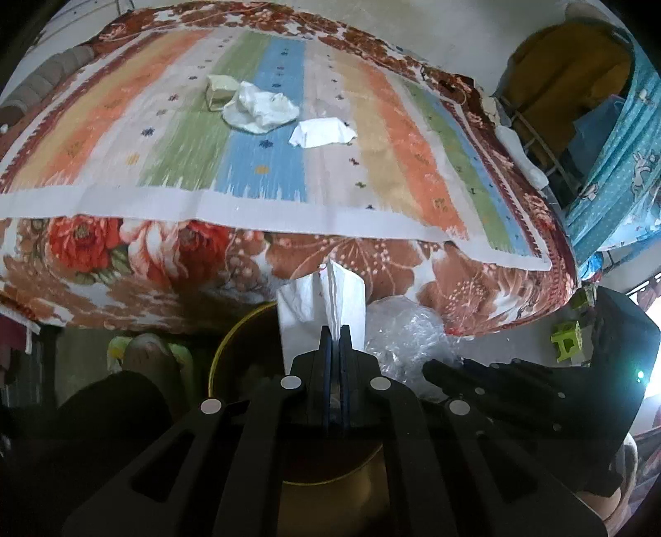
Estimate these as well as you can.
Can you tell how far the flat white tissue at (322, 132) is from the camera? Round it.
Somewhere near 37 centimeters.
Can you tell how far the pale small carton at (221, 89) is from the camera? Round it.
Somewhere near 29 centimeters.
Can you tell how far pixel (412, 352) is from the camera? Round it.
Somewhere near 16 centimeters.
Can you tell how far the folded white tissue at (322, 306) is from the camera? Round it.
Somewhere near 14 centimeters.
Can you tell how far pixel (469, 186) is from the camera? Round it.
Somewhere near 54 centimeters.
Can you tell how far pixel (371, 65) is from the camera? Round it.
Somewhere near 73 centimeters.
